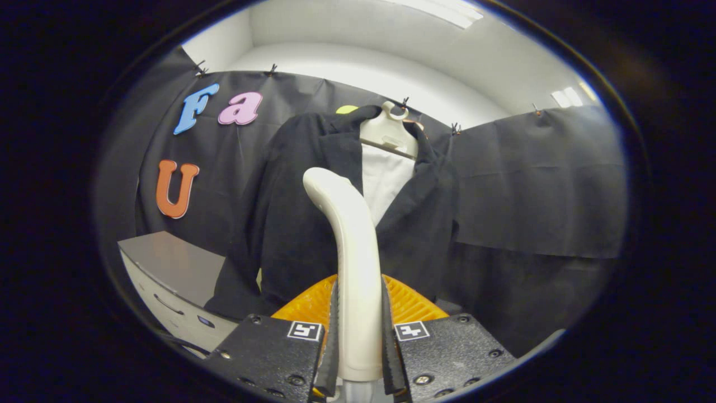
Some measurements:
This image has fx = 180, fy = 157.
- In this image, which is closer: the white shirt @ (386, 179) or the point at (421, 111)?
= white shirt @ (386, 179)
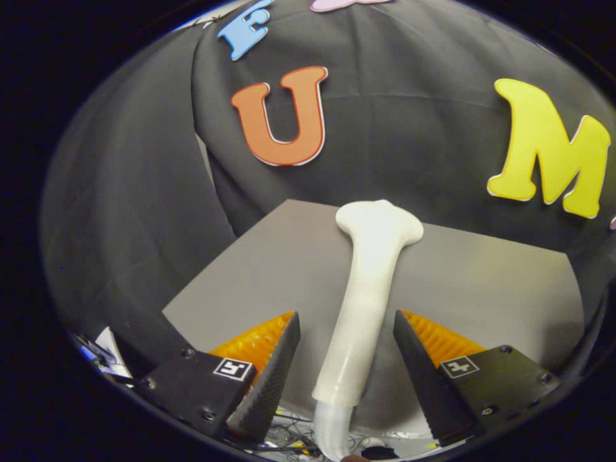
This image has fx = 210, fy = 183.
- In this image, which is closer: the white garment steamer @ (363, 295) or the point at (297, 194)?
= white garment steamer @ (363, 295)
